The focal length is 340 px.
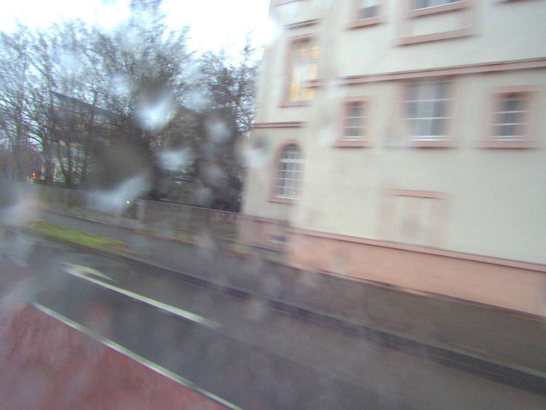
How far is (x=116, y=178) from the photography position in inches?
1047

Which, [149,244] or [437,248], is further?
[149,244]

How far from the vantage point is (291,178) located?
45.4 ft

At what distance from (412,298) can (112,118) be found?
13.0 m

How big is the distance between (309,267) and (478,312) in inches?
147

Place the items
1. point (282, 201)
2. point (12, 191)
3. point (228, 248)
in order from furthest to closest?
point (12, 191) → point (282, 201) → point (228, 248)

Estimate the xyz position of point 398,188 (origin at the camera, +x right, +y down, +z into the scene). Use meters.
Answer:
(2.87, -0.35, 7.97)

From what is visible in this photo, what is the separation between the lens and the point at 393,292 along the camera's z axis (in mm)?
7640

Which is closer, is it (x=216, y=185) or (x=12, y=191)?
(x=216, y=185)

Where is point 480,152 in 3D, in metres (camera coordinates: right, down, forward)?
(4.25, -1.03, 7.22)

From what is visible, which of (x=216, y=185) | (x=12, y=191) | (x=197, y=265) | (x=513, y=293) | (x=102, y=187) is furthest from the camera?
(x=102, y=187)

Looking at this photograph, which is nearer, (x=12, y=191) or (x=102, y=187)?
(x=12, y=191)

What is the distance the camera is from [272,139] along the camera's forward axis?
1411 centimetres

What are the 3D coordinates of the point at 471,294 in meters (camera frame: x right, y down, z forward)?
(4.04, 1.76, 7.11)

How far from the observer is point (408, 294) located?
24.8 feet

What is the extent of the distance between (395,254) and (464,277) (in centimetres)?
140

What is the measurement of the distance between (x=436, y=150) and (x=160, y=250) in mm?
7415

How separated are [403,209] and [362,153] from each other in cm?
161

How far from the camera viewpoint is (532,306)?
6.63m

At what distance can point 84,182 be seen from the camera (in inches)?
1077

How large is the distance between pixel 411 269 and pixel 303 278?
2.45m

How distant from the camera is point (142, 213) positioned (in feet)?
42.6

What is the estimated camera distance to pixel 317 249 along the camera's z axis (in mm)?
8791
